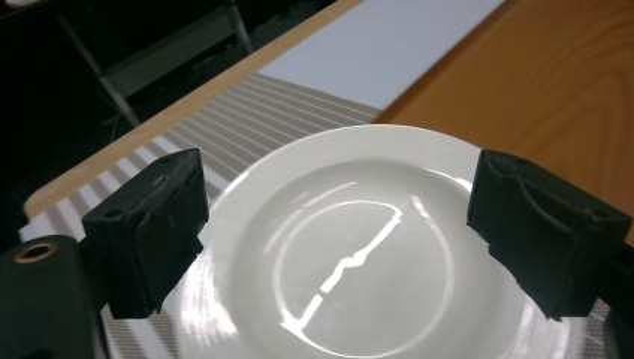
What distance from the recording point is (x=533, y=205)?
7.3 centimetres

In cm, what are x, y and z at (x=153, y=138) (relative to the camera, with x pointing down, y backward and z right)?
(-5.0, -39.4, -20.0)

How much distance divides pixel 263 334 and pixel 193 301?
44 mm

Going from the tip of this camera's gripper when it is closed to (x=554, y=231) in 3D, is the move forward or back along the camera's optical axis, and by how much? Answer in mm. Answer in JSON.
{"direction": "back", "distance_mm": 43}

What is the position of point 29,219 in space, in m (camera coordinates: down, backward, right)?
(0.041, -0.333, -0.298)

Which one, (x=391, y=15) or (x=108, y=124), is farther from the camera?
(x=108, y=124)

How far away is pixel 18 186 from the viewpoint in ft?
4.650

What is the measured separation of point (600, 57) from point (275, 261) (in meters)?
0.347

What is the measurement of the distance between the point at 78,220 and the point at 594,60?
1.654 ft

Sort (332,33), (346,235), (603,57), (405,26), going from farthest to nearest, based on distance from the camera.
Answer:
(332,33), (405,26), (603,57), (346,235)

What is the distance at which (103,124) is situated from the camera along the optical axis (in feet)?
5.133

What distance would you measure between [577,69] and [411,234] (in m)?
0.240

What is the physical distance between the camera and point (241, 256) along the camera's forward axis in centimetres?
21.0

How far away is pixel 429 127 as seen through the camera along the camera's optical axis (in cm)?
28.1

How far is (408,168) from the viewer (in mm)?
225

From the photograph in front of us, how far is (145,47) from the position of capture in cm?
173.4

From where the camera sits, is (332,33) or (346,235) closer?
(346,235)

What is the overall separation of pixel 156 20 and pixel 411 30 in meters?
1.769

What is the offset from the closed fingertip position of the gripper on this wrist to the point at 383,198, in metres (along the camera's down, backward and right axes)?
(0.011, -0.118, 0.037)

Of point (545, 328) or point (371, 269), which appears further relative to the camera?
point (371, 269)

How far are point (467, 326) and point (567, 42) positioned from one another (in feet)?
1.080

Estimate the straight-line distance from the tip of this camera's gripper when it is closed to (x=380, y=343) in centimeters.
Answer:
10.2

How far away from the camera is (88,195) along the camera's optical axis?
329 mm

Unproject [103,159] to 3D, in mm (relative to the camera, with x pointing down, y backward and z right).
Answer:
(-25, -399, -264)

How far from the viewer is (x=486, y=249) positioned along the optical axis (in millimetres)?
179

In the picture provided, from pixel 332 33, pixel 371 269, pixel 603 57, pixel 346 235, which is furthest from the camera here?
pixel 332 33

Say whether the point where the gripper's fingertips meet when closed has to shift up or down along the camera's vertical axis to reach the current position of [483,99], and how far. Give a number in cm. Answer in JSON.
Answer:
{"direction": "up", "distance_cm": 7.5}
